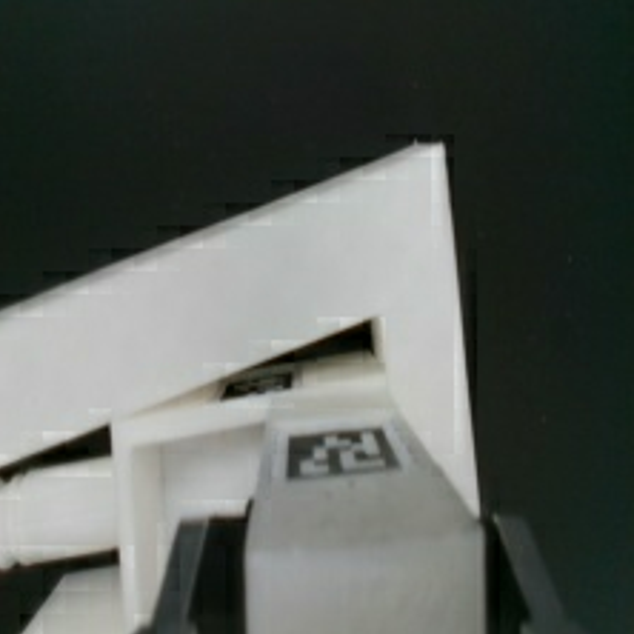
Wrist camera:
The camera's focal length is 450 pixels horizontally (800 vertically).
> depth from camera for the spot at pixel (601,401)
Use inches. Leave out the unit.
5.9
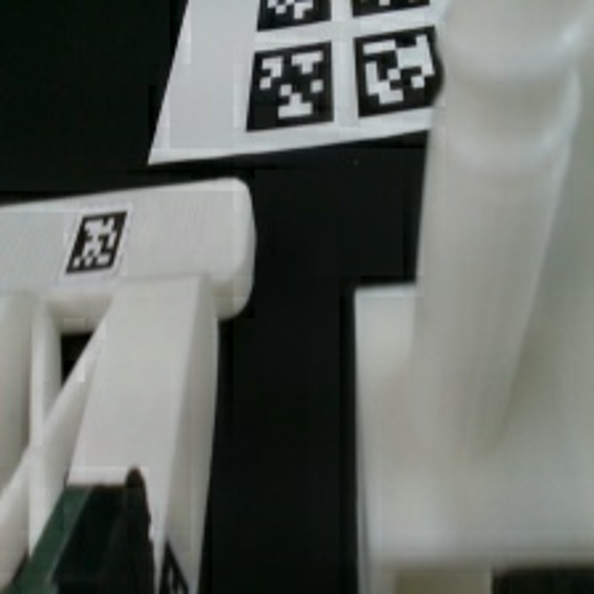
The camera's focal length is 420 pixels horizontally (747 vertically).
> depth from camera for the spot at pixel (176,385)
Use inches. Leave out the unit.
5.1
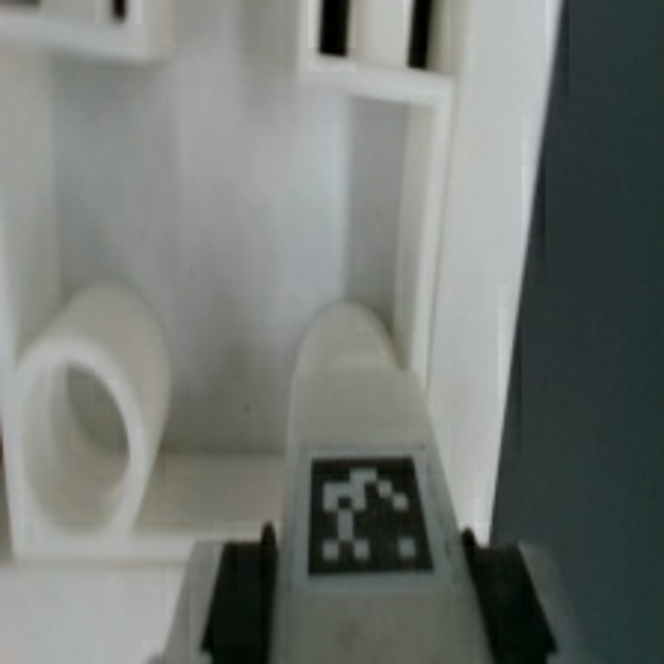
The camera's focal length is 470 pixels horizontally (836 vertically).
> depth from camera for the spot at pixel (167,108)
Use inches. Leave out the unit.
5.0
